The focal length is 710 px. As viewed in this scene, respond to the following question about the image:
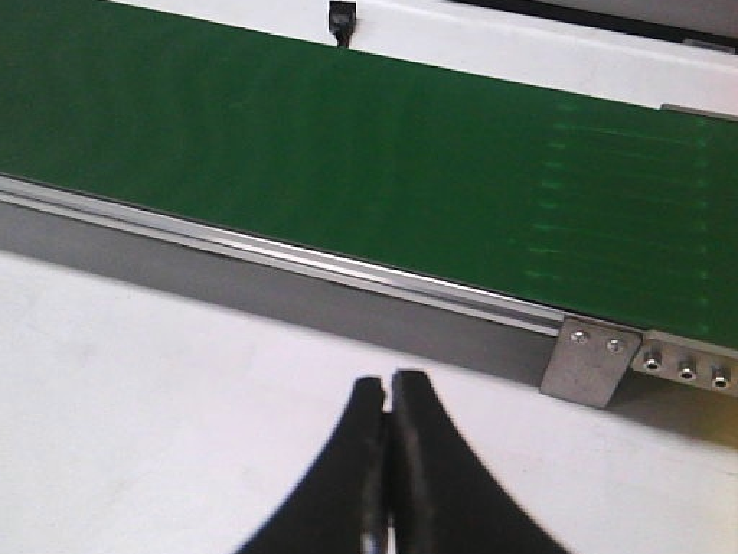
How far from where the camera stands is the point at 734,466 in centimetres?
34.2

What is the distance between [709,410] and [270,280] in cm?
23.0

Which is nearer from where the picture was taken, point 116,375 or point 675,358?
point 675,358

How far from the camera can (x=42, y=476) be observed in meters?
0.344

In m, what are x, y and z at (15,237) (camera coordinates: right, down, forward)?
(-0.206, -0.024, 0.422)

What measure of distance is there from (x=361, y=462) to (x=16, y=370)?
343 mm

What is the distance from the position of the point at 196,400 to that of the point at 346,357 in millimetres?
79

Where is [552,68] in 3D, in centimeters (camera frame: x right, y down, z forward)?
(13.6, -15.4, 51.7)

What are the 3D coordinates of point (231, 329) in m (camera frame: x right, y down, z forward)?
(-0.075, 0.028, 0.390)

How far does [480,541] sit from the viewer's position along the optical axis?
0.230 feet

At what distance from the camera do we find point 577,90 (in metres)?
0.503

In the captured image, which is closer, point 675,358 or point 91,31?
point 675,358

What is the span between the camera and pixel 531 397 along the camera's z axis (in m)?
0.364

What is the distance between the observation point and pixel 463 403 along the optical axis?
362 millimetres

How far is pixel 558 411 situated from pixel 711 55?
12.93 inches

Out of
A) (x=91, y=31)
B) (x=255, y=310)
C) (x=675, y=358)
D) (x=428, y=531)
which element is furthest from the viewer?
(x=91, y=31)

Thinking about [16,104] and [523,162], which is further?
[16,104]

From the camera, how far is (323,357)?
1.243 feet

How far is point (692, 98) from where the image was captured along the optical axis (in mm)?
495

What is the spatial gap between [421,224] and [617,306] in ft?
0.317

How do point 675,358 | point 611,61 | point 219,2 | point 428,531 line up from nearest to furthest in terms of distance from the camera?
point 428,531, point 675,358, point 611,61, point 219,2

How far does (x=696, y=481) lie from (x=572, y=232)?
5.10 inches

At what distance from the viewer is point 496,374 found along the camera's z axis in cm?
37.3
